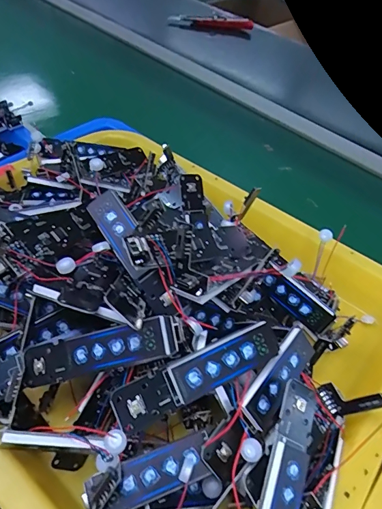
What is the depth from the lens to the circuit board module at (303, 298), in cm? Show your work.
Opposite edges: (269, 263), (334, 321)
Real size parallel to the image plane ≈ 5.3 cm
Size in pixels = sqrt((334 - 269)^2 + (321 - 263)^2) = 87 px
Focal length ≈ 390 px
Distance = focal length * real size / size in pixels = 390 * 5.3 / 87 = 23.8 cm
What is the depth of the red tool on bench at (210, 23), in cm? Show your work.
Opposite edges: (167, 19), (253, 25)
Real size parallel to the image plane ≈ 19.3 cm
Size in pixels = sqrt((253 - 167)^2 + (25 - 19)^2) = 86 px
Distance = focal length * real size / size in pixels = 390 * 19.3 / 86 = 87.5 cm
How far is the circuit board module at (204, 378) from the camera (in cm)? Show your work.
Opposite edges: (115, 416), (277, 338)
Real size parallel to the image plane ≈ 8.0 cm
Size in pixels = sqrt((277 - 115)^2 + (416 - 338)^2) = 180 px
Distance = focal length * real size / size in pixels = 390 * 8.0 / 180 = 17.3 cm
